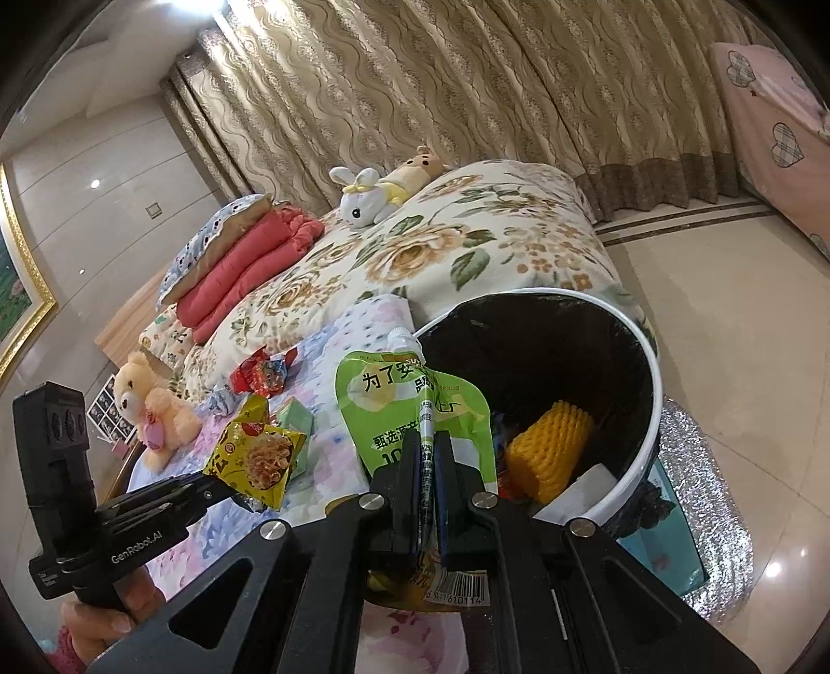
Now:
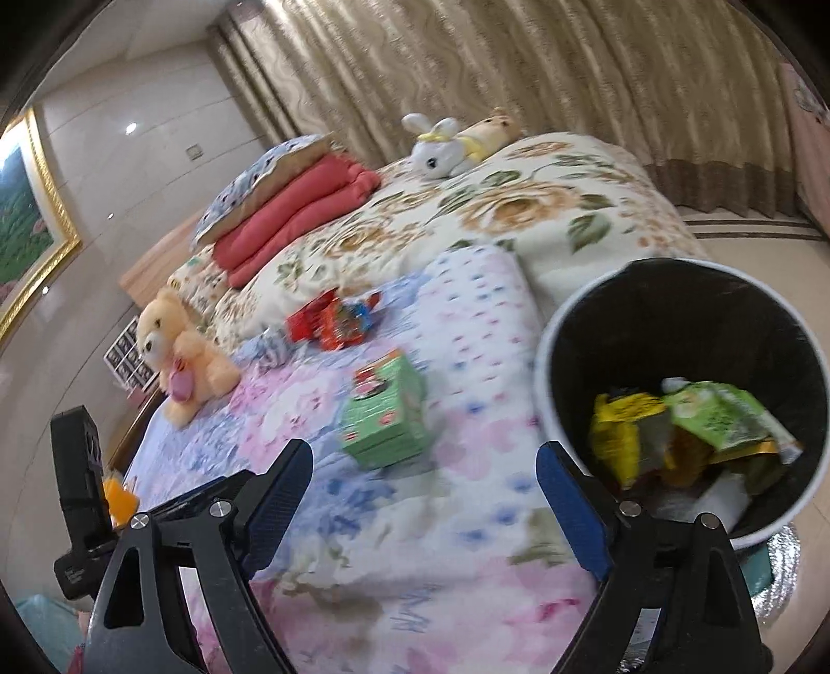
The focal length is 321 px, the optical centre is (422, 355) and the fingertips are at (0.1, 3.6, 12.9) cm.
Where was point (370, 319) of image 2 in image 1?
[289, 371]
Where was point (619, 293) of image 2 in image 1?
[455, 331]
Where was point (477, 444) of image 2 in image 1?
[338, 465]
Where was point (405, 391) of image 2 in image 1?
[292, 429]
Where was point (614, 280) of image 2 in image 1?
[442, 323]
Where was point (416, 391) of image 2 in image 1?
[306, 428]
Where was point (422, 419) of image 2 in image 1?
[307, 449]
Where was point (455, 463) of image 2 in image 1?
[324, 480]
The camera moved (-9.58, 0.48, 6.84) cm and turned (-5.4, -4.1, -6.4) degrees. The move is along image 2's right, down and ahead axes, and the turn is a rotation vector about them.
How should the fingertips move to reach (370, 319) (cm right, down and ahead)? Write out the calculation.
Same point in image 1: (289, 371)
Lens distortion: too large to triangulate
Depth ≈ 35.3 cm
Right of the camera = (x − centre x) × depth / focal length = (370 − 422) × 35.3 / 321 = -5.7 cm
Down from the camera = (y − centre y) × depth / focal length = (319 − 355) × 35.3 / 321 = -4.0 cm
From the fingertips = (right, down, depth) − fingertips = (-5.7, -4.0, 35.3) − (0.1, 3.6, 12.9) = (-5.8, -7.6, 22.4) cm
Would closing now pinch that exact spot? no
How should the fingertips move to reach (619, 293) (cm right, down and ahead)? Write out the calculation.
Same point in image 1: (455, 331)
Lens distortion: too large to triangulate
Depth ≈ 19.7 cm
Right of the camera ≈ 14.3 cm
Down from the camera ≈ -4.5 cm
From the fingertips = (right, down, depth) − fingertips = (14.3, -4.5, 19.7) − (0.1, 3.6, 12.9) = (14.2, -8.1, 6.8) cm
Would closing now pinch that exact spot? no
